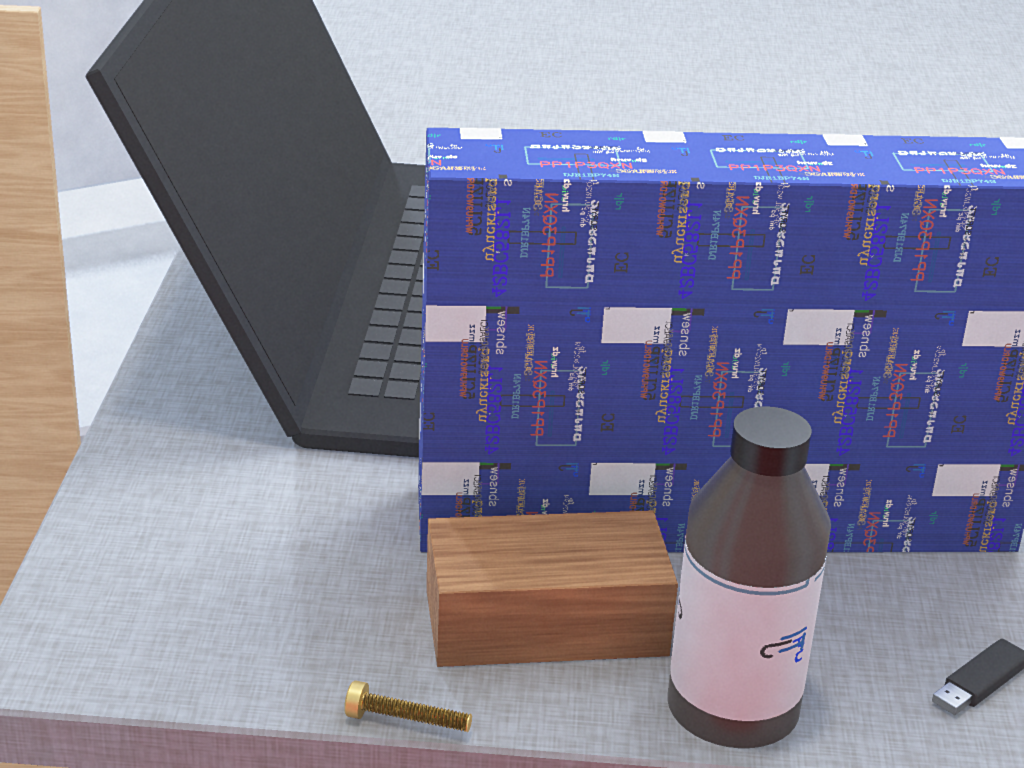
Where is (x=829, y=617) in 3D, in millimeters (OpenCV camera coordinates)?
(145, 106, 823)

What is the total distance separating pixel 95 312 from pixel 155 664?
4.089ft

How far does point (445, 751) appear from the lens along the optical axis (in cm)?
74.0

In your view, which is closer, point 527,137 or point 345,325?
point 527,137

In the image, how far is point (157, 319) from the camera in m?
1.032

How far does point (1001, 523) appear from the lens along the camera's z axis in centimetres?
86.3

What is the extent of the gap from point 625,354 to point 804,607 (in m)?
0.148

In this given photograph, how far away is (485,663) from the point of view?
783 mm

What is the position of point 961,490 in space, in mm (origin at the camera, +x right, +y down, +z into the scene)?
(212, 50, 852)

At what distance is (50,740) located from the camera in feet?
2.463

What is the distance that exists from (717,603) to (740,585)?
15 mm

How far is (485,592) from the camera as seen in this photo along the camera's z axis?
30.03 inches

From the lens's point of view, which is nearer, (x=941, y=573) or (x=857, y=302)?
(x=857, y=302)

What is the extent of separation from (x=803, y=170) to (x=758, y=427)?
13.7 centimetres

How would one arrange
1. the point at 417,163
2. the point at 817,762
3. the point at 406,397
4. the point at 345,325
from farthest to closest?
the point at 417,163 → the point at 345,325 → the point at 406,397 → the point at 817,762

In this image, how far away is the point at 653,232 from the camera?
772 millimetres

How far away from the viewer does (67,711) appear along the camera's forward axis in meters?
0.746

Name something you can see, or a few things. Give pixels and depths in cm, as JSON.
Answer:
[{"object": "block", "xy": [549, 588], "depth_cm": 76.6}, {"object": "box", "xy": [719, 312], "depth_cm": 79.4}]
